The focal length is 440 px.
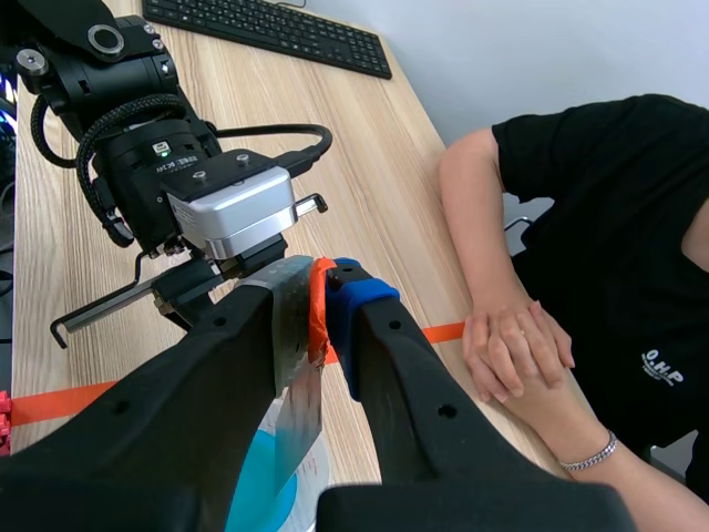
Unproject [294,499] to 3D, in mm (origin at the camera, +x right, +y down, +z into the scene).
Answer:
(-50, 176, 320)

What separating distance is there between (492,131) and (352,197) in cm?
24.7

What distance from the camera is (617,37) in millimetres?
701

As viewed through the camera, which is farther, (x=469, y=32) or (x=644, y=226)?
(x=469, y=32)

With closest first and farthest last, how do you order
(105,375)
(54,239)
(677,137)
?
(105,375) < (54,239) < (677,137)

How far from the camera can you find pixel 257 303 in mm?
98

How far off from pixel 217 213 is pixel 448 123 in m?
0.842

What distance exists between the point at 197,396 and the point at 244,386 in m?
0.020

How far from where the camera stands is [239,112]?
1.892ft

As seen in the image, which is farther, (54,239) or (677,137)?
(677,137)

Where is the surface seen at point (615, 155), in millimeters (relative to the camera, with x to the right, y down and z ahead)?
(327, -139, 552)

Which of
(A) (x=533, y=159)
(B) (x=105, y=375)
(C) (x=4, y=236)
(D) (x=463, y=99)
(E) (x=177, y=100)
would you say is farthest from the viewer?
(C) (x=4, y=236)

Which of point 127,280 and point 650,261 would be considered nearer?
point 127,280

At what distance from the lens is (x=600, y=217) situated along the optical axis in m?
0.569

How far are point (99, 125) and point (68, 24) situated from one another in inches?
1.89

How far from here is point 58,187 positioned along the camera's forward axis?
0.409m

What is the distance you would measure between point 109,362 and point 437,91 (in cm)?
78.7

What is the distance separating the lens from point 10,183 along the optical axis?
1065mm

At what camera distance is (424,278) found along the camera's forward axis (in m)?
0.557

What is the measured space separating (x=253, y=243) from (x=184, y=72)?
50.1cm

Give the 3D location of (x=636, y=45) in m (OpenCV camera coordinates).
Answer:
(0.448, -0.354, 0.696)

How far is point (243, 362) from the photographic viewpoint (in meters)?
0.091

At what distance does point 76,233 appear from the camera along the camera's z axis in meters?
0.393
